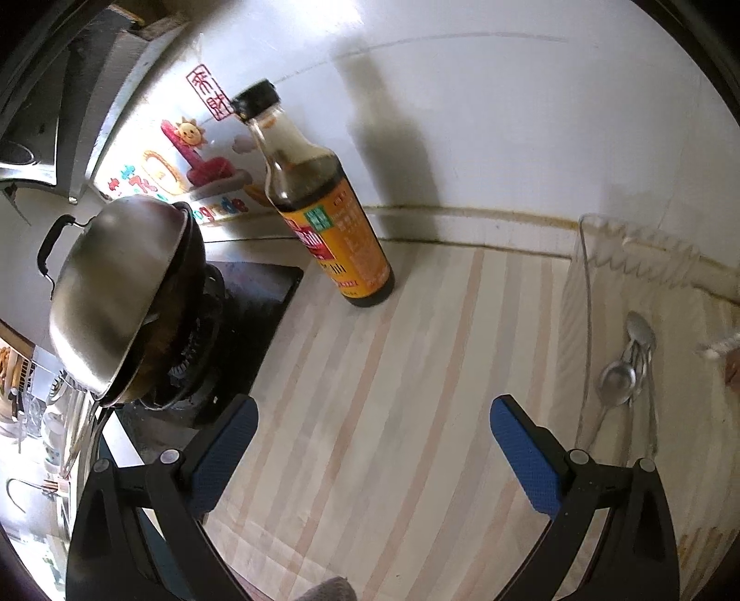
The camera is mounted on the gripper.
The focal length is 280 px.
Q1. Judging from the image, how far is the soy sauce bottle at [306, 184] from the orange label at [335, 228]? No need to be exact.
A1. Approx. 44 millimeters.

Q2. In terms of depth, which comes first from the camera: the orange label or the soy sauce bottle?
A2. The soy sauce bottle.

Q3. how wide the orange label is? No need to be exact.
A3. Approx. 56 millimeters.

